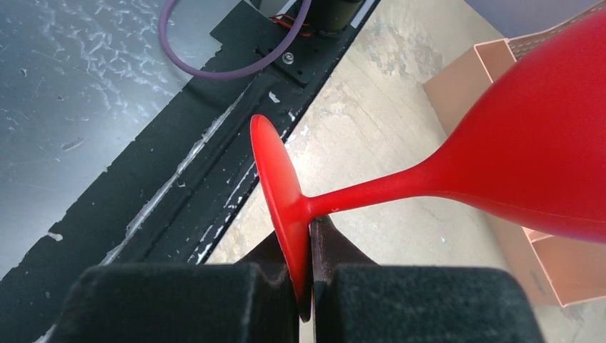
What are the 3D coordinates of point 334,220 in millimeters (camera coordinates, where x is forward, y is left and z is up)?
(334, -27, -47)

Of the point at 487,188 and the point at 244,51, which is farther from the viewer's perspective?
the point at 244,51

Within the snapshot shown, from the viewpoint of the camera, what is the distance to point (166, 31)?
311 mm

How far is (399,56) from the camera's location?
0.436m

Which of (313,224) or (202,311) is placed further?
(313,224)

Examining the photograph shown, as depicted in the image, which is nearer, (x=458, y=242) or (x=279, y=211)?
(x=279, y=211)

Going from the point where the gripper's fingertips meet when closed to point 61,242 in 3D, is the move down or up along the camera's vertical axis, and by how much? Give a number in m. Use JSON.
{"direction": "down", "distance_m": 0.036}

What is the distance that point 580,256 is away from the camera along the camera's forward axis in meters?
0.383

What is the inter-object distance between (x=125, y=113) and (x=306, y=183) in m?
0.183

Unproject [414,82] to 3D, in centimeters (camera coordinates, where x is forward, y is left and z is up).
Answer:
(43.3, -14.7, 13.2)

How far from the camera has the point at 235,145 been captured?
0.312 m

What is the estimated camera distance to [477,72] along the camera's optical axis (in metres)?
0.362

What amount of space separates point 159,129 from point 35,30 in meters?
0.133

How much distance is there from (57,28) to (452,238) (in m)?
0.469

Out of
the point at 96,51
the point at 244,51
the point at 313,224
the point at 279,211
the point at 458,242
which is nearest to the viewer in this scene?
the point at 279,211

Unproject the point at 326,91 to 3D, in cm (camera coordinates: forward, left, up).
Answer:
(37.5, -2.1, 10.3)

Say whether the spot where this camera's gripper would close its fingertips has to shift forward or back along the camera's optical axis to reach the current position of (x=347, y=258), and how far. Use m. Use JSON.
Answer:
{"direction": "back", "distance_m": 0.069}

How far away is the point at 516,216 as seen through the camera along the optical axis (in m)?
0.097

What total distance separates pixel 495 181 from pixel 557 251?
1.385ft

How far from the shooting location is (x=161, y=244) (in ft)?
0.869

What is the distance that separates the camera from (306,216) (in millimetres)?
109

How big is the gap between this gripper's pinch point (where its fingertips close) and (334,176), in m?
0.202

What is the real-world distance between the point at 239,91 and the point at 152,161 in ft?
0.369

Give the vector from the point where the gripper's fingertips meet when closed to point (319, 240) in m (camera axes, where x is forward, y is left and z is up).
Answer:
(-0.054, -0.005, -0.004)

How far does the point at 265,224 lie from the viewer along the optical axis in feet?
1.006

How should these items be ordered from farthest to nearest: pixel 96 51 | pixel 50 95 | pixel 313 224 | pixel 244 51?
pixel 244 51
pixel 96 51
pixel 50 95
pixel 313 224

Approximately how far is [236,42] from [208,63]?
0.042 meters
